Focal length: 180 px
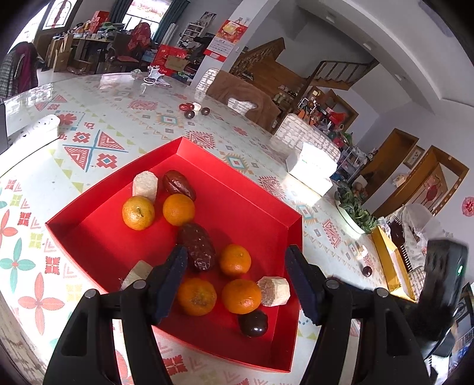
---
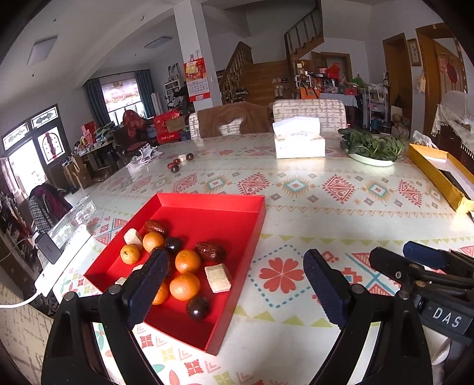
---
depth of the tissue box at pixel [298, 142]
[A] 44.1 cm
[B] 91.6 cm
A
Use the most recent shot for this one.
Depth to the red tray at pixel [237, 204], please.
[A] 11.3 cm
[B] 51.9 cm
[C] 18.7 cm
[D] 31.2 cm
D
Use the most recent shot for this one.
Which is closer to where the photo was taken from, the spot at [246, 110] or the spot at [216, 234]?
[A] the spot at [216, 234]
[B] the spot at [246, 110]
A
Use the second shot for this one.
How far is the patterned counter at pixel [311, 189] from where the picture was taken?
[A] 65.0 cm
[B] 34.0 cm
B
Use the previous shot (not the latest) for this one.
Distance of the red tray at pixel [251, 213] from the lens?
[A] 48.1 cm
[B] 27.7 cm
B
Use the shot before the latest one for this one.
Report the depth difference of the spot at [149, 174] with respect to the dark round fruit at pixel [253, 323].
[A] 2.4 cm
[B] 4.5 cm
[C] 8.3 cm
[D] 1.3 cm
B
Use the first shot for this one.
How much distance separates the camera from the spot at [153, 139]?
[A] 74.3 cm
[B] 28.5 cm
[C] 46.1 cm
B
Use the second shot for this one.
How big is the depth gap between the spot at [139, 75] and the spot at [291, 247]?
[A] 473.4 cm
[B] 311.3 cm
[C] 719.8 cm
A
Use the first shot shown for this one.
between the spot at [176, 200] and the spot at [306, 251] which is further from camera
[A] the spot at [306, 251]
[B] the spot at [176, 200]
A
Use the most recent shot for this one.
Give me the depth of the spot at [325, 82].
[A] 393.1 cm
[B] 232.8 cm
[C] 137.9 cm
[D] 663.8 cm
B
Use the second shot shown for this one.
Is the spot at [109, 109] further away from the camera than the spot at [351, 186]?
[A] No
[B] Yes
B
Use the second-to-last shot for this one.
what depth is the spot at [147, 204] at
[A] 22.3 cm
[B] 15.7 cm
B
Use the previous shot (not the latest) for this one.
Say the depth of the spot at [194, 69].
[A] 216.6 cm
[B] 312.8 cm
A
